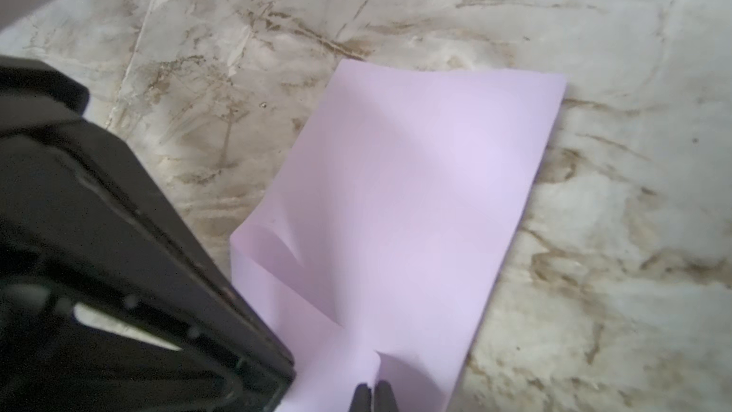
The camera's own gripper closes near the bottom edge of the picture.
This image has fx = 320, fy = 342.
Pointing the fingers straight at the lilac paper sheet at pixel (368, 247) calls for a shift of 0 mm left and 26 mm up.
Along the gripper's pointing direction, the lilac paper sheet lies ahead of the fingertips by 37 mm.
